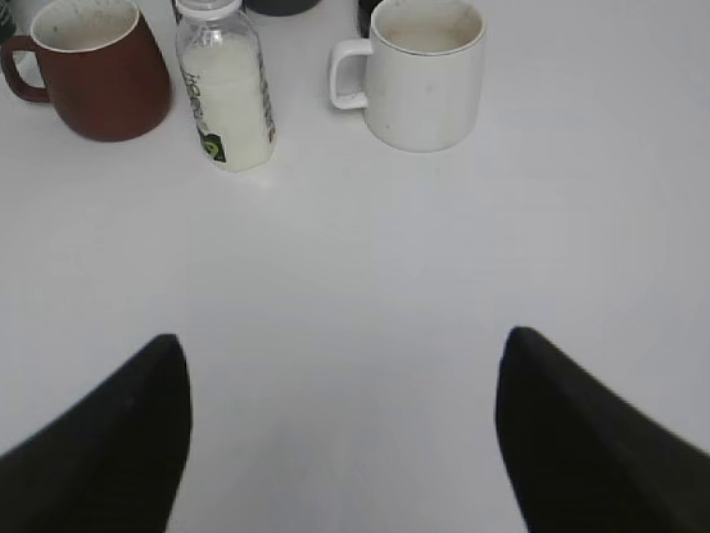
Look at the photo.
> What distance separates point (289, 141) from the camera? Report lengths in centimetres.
48.1 centimeters
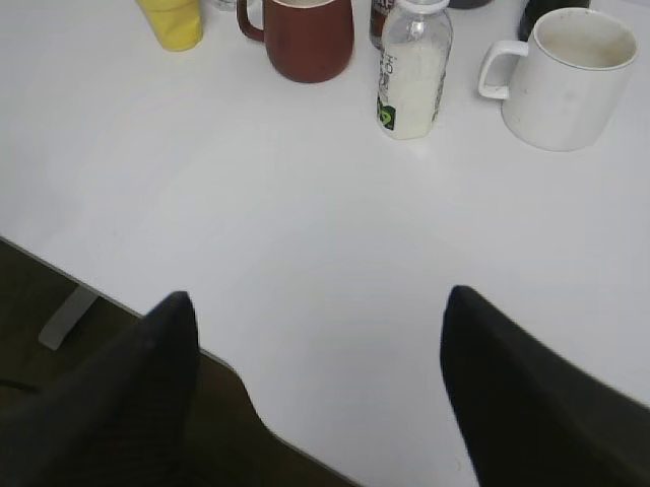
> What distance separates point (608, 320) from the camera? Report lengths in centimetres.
34.9 centimeters
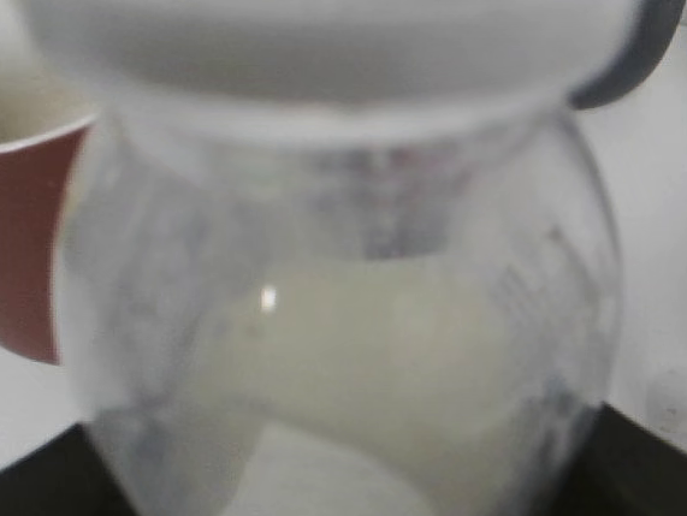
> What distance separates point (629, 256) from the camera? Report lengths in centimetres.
19.7 centimeters
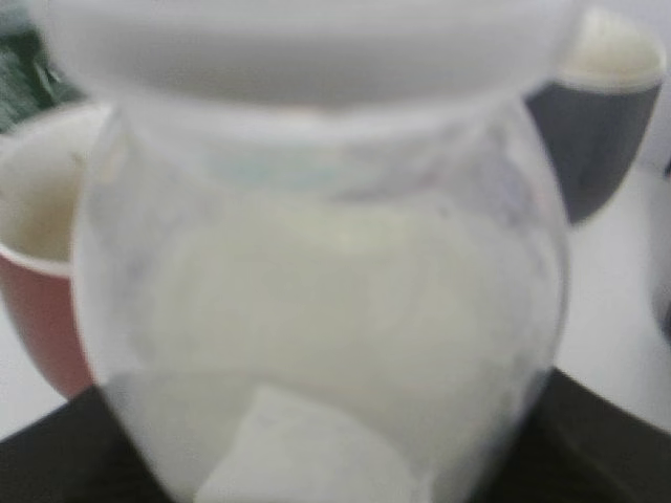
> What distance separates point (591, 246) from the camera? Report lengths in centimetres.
26.7 centimeters
